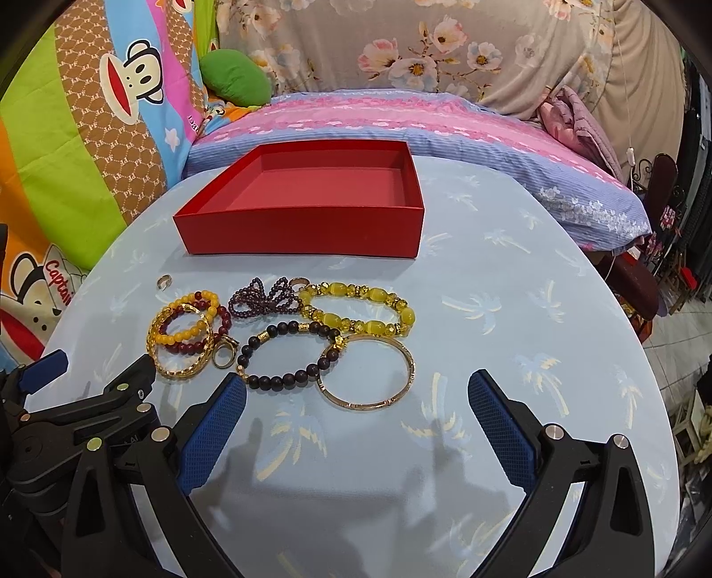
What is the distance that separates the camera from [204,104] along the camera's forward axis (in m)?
0.575

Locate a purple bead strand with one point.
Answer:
[263,300]

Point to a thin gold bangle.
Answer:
[370,378]

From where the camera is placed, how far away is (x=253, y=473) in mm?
123

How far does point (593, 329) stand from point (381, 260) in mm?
213

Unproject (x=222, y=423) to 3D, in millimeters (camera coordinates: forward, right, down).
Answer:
(87, -51, 47)

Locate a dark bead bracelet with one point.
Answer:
[285,378]

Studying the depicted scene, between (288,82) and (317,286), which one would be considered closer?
(317,286)

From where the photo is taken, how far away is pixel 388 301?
0.207 m

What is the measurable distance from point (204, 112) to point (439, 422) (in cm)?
89.6

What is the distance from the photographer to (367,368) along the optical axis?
0.171 m

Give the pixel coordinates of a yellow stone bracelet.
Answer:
(356, 311)

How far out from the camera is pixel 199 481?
0.062 metres

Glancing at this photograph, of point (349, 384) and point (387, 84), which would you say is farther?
point (387, 84)

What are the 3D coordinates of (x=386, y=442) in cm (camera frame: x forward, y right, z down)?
(13.8, 1.6, 8.0)

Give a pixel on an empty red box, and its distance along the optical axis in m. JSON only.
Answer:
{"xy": [307, 231], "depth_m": 0.233}

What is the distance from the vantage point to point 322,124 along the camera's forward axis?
21.23 inches

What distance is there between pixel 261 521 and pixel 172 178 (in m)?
0.597

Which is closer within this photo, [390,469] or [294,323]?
[390,469]

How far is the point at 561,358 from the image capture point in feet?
0.546

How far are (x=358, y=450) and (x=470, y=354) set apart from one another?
98 mm

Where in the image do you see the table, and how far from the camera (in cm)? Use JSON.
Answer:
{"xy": [512, 311], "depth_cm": 19.9}

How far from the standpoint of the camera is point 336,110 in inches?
26.72
